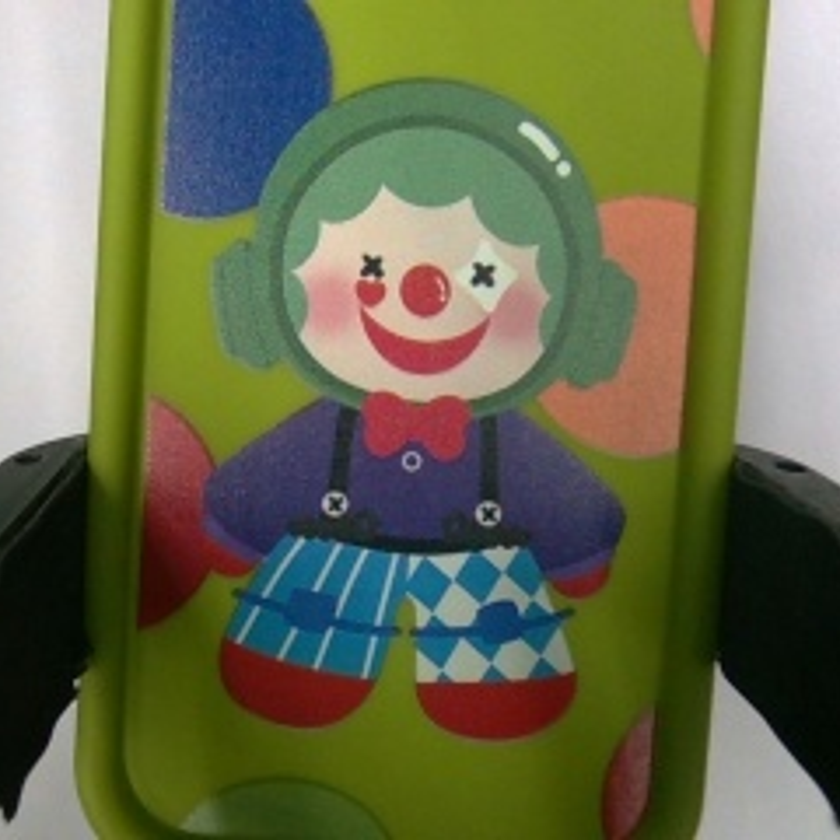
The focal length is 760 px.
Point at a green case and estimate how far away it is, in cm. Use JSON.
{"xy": [418, 421], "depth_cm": 7.7}
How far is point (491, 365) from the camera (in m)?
0.076
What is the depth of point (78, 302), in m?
0.172
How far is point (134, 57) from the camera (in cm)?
7.5
